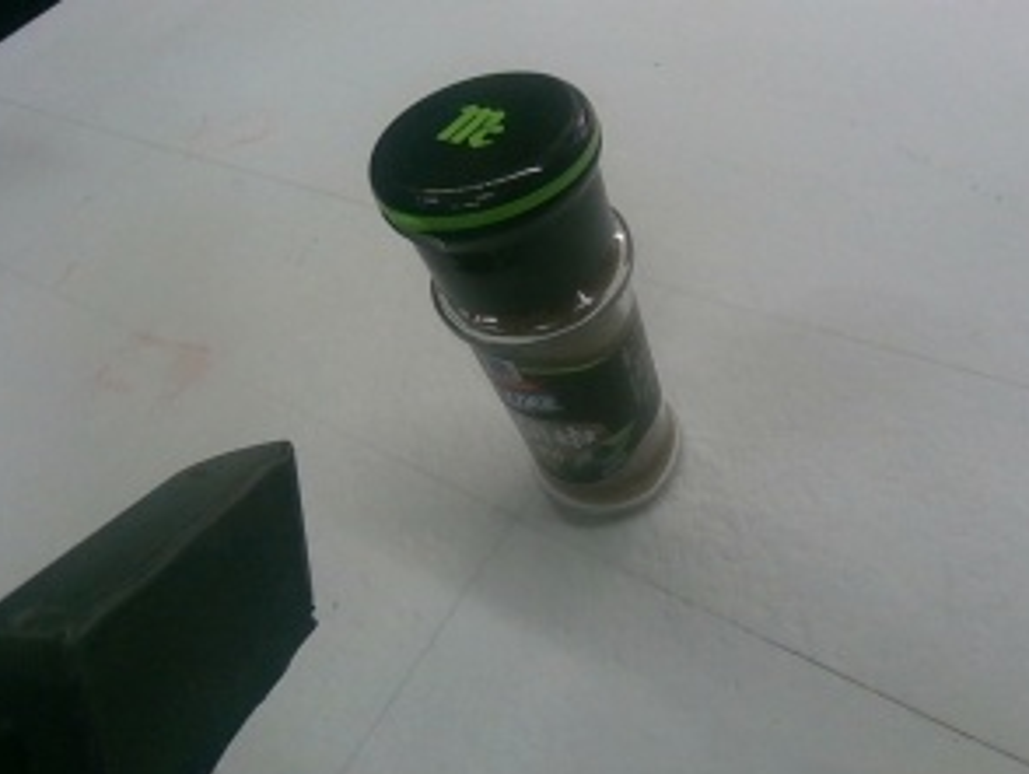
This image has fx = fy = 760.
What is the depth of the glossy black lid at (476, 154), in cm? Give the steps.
Actual span ≈ 3.8 cm
Opposite edges: (376, 188), (592, 116)
Span in the image = √((592 - 376)² + (188 - 116)²) = 228 px
Depth = focal length · actual span / span in the image = 760 · 3.8 / 228 = 12.7 cm
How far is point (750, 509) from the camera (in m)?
0.20
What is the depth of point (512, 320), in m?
0.14
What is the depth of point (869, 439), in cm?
20.3
